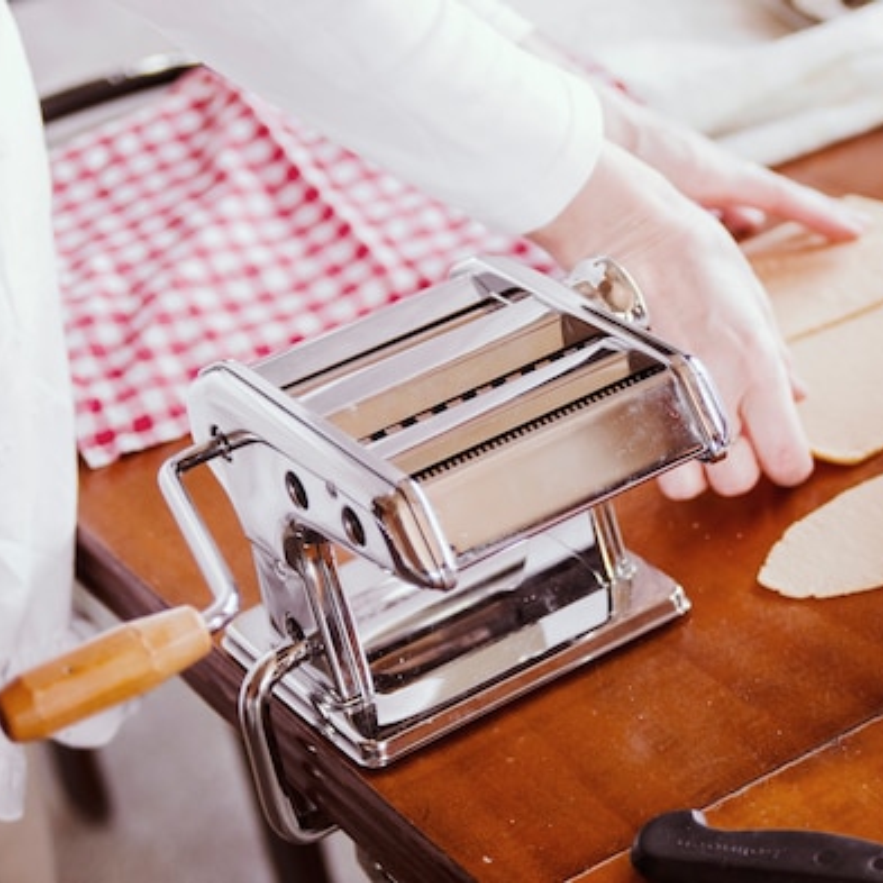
Q1. Answer this for the image: the pasta machine roller closer to the camera than the red and white checkered cloth at (223, 252)?
Options: Yes | No
A1. Yes

Q2. What's the distance between the pasta machine roller at (439, 502) and the red and white checkered cloth at (223, 252)?
Options: 206 cm | 50 cm | 102 cm
A2. 50 cm

Q3. In this picture, how far from the camera is the spot at (142, 351)?
Options: 292 cm | 153 cm | 556 cm
A3. 153 cm

Q4. How far off is the spot at (789, 648) from whoever took this picture?
Options: 520 cm | 127 cm | 325 cm | 203 cm
A4. 127 cm

Q5. Estimate the distance from the camera to the spot at (818, 68).
Options: 177 cm | 382 cm
A5. 177 cm

Q6. Please estimate how far the spot at (789, 648) lies from the spot at (774, 549).
Options: 8 cm | 4 cm
A6. 8 cm

Q7. What's the depth to the spot at (774, 549)?
Options: 133 cm | 469 cm | 250 cm
A7. 133 cm

Q8. How much is the distance from the spot at (818, 68) to the spot at (142, 351)?
Options: 244 cm | 111 cm | 23 cm | 50 cm
A8. 50 cm

